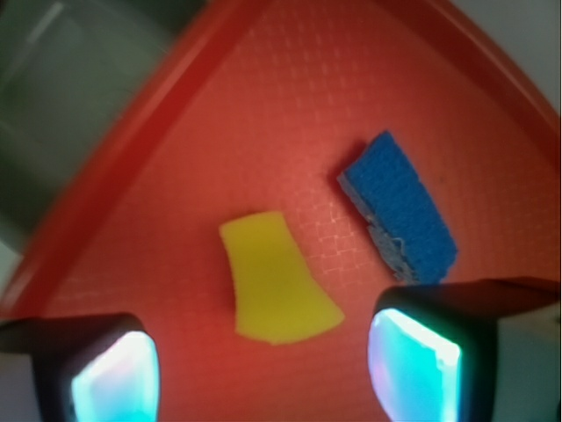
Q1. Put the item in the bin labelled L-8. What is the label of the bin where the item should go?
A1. L-8

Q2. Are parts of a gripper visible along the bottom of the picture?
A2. Yes, two gripper fingertips can be seen there.

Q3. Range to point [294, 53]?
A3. 13.4 centimetres.

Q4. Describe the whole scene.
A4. A yellow piece and a blue piece, both foam-like, lie on a red tray-like surface with a raised rim. Two shiny, iridescent gripper fingertips reach in from the bottom, and a blurry greyish area is visible beyond the rim at the top left.

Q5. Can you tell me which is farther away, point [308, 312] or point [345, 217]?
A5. Point [345, 217].

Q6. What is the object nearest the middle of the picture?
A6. It is a yellow, foam-like piece that flares wider at one end.

